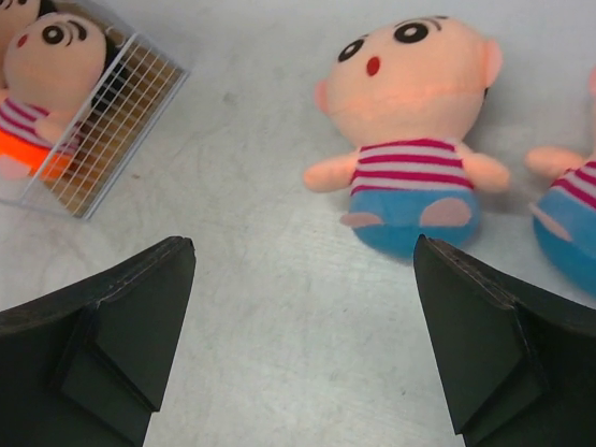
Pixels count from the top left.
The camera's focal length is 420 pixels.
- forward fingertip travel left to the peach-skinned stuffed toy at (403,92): 13 centimeters
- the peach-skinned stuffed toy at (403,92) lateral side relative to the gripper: right
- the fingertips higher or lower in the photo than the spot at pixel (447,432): higher
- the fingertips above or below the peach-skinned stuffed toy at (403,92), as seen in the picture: below
